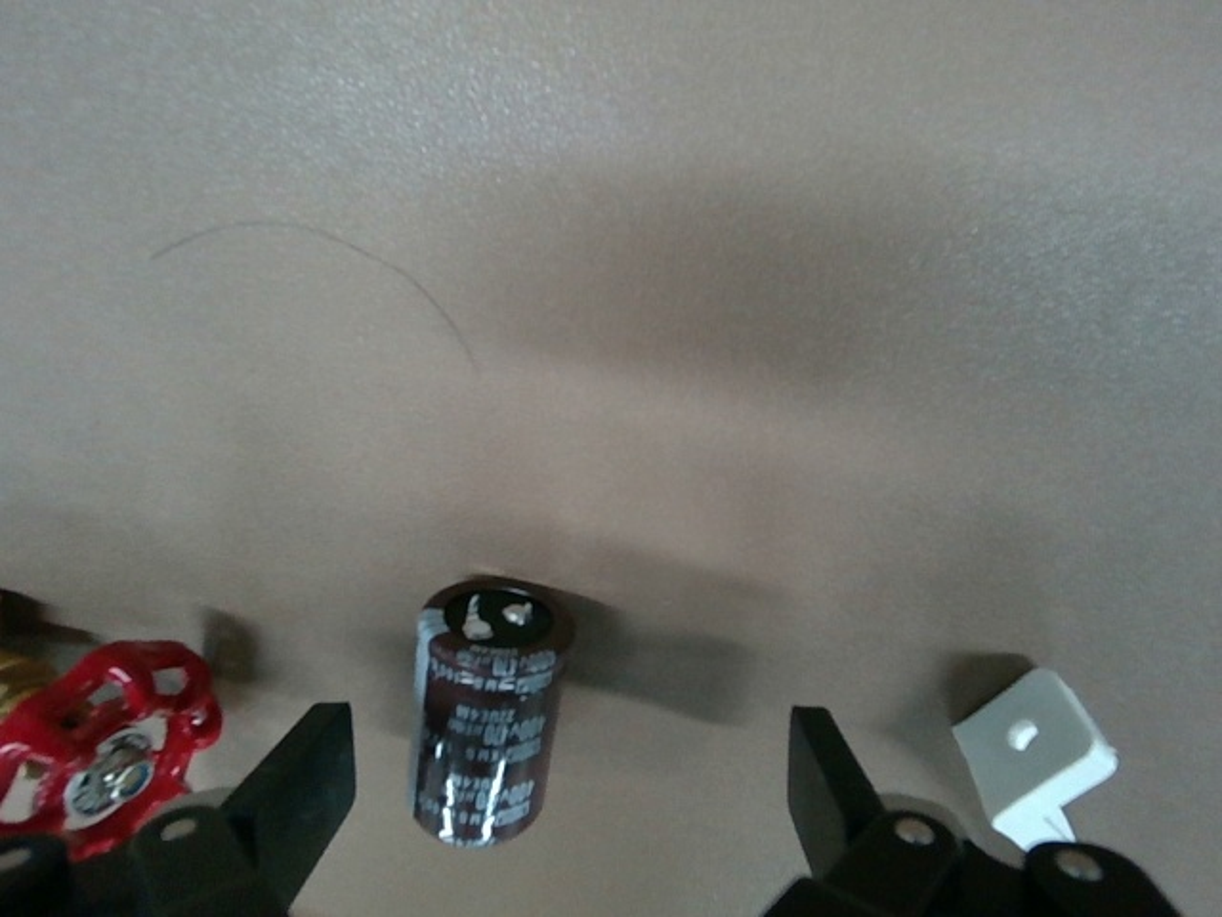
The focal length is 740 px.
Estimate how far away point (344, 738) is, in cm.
14.8
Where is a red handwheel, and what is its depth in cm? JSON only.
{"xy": [107, 736], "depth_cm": 13.9}
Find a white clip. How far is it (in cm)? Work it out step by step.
Pixel: (1037, 753)
Edge pixels: (984, 803), (1095, 725)
Apparent span = √((1095 − 984)² + (803 − 725)²) = 136 px
Actual span ≈ 2.5 cm
Distance from the camera = focal length × actual span / apparent span = 740 × 2.5 / 136 = 13.6 cm
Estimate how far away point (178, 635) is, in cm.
16.9
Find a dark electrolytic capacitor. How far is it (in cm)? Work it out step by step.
Pixel: (493, 635)
Edge pixels: (482, 845), (498, 580)
Apparent span = √((498 − 482)² + (845 − 580)²) = 265 px
Actual span ≈ 5.2 cm
Distance from the camera = focal length × actual span / apparent span = 740 × 5.2 / 265 = 14.5 cm
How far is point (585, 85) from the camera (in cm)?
12.4
